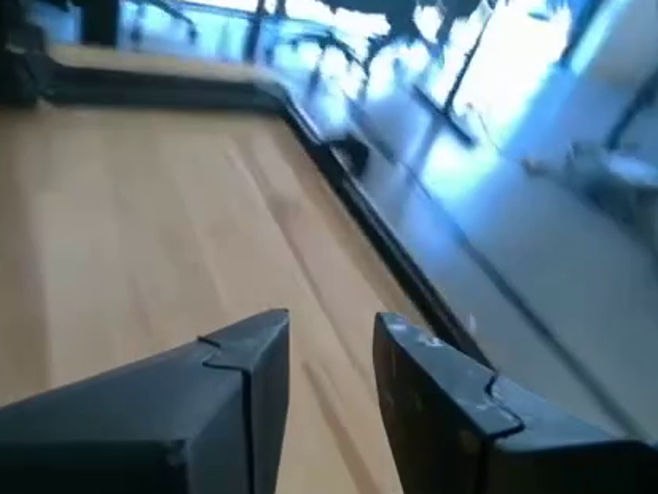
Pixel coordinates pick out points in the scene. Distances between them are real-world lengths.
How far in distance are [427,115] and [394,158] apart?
0.767 meters

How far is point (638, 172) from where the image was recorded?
10.538ft

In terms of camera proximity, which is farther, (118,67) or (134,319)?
(118,67)

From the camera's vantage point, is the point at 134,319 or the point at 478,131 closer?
the point at 134,319

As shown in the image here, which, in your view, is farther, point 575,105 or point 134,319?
point 575,105

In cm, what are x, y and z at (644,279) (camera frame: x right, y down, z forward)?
(149.9, 15.5, 257.7)

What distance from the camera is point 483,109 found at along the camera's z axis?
3.731 m

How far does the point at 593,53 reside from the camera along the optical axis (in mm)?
3938

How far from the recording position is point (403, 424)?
8.7 centimetres

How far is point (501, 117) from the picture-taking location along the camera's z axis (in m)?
3.719

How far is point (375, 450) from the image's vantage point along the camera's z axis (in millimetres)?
372

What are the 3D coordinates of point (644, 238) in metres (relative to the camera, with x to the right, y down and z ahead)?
(1.715, -0.049, 2.947)

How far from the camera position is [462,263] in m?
2.198

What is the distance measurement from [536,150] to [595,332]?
1665 mm

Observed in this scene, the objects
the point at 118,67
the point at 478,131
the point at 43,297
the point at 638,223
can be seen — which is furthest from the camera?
the point at 478,131

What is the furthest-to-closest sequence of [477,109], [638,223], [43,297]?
[477,109] > [638,223] > [43,297]

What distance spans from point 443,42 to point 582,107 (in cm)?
114.5

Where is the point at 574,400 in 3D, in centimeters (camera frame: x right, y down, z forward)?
(81.0, 51.0, 177.9)

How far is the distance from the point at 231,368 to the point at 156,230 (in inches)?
16.68

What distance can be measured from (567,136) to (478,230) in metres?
1.765

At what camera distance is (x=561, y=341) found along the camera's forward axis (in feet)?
6.561

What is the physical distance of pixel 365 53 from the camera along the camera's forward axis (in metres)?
3.451

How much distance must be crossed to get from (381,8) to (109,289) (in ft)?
9.676
